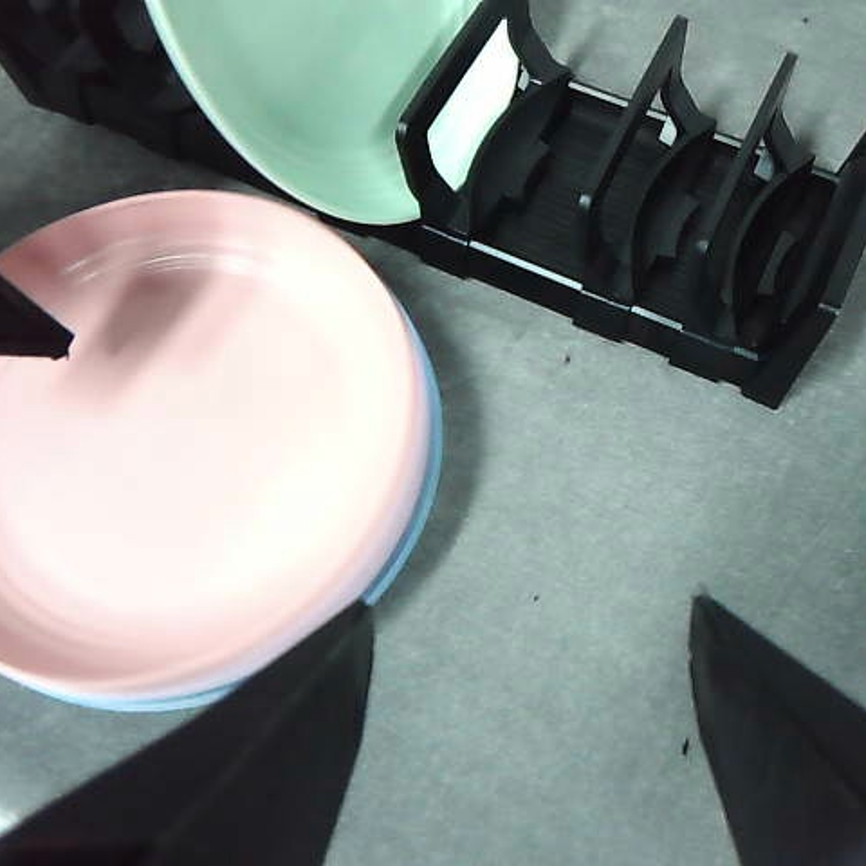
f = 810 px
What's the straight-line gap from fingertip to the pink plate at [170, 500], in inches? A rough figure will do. about 10 inches
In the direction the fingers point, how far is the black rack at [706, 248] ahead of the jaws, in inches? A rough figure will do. about 8 inches
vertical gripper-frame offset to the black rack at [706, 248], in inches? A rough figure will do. 1 inch up
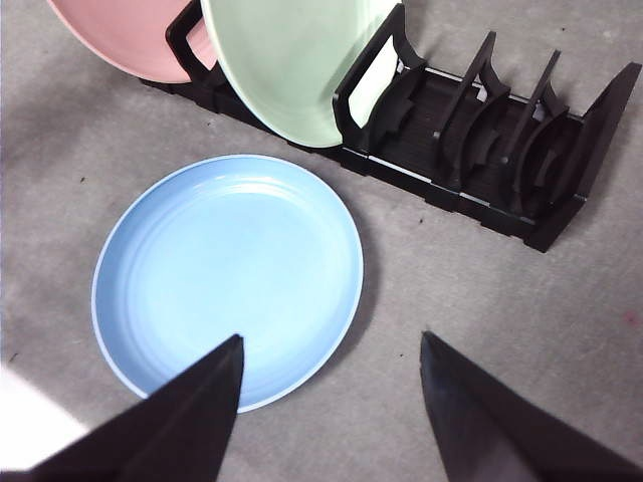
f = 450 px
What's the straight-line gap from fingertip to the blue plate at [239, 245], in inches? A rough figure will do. about 10 inches
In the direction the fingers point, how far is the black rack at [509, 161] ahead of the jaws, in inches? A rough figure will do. about 8 inches
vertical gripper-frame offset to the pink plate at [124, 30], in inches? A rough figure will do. 4 inches up
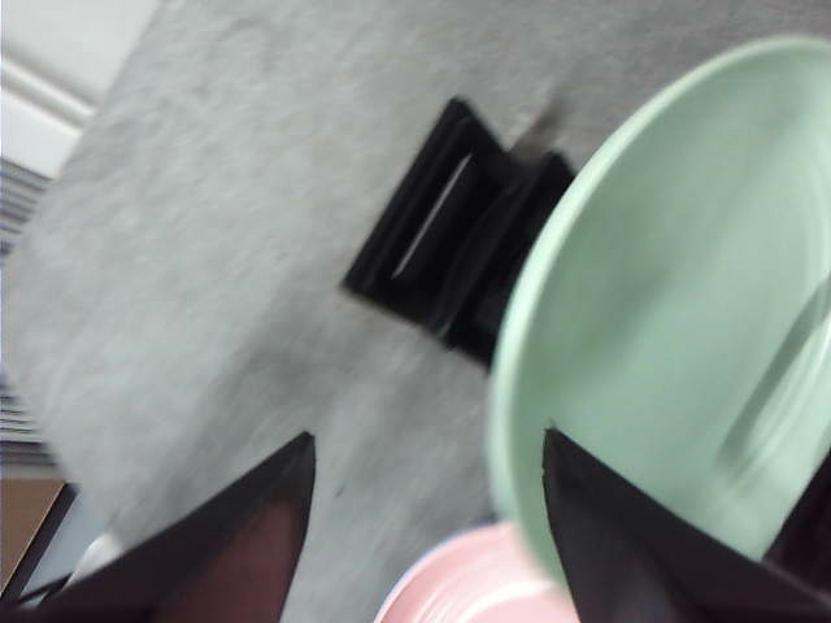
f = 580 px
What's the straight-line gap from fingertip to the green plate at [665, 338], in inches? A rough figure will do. about 5 inches
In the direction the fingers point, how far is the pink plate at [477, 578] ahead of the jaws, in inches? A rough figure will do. about 5 inches
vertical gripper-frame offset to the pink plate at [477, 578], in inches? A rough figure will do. 6 inches down
